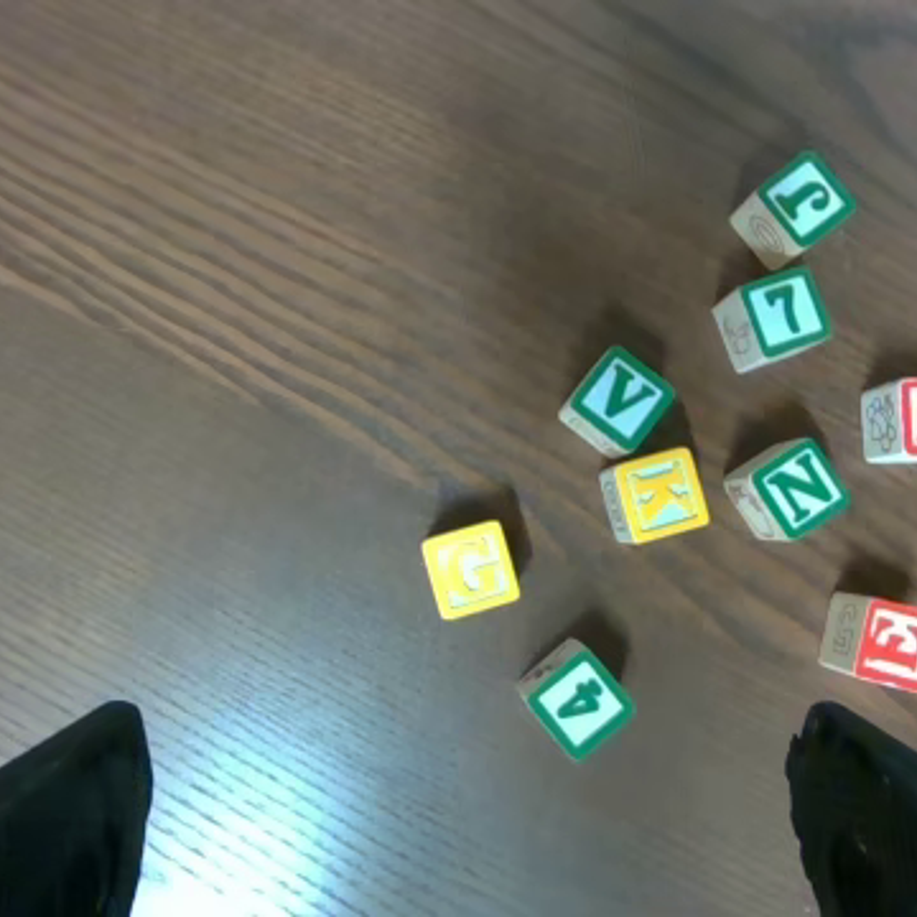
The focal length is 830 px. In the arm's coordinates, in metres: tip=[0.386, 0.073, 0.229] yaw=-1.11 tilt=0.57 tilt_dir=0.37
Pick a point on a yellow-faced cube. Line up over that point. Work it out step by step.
Yellow-faced cube: at (467, 564)
Spot straight below the gripper: (425, 610)
Gap right in the image ≈ 0.015 m
Gap up in the image ≈ 0.018 m
Image right, in the arm's axes = (cos(yaw), sin(yaw)) = (cos(-1.11), sin(-1.11)) = (0.445, -0.896)
Image up, in the arm's axes = (-sin(yaw), cos(yaw)) = (0.896, 0.445)
Move = gap right × image right + gap up × image up = 0.015 × (0.445, -0.896) + 0.018 × (0.896, 0.445) = (0.023, -0.005) m
Goal = tip + move = (0.386, 0.073) + (0.023, -0.005) = (0.409, 0.068) m
Length of the move = √(0.023² + (-0.005)²) = 0.024 m
Lined up before moving (within 0.02 m)? 0.024 ≥ 0.02, so no
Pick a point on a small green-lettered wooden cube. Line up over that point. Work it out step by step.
Small green-lettered wooden cube: at (574, 696)
Spot straight below the gripper: (425, 610)
Gap right in the image ≈ 0.054 m
Gap up in the image ≈ -0.029 m
Image right, in the arm's axes = (cos(yaw), sin(yaw)) = (cos(-1.11), sin(-1.11)) = (0.445, -0.896)
Image up, in the arm's axes = (-sin(yaw), cos(yaw)) = (0.896, 0.445)
Move = gap right × image right + gap up × image up = 0.054 × (0.445, -0.896) + (-0.029) × (0.896, 0.445) = (-0.002, -0.061) m
Goal = tip + move = (0.386, 0.073) + (-0.002, -0.061) = (0.384, 0.012) m
Length of the move = √((-0.002)² + (-0.061)²) = 0.061 m
Lined up before moving (within 0.02 m)? 0.061 ≥ 0.02, so no
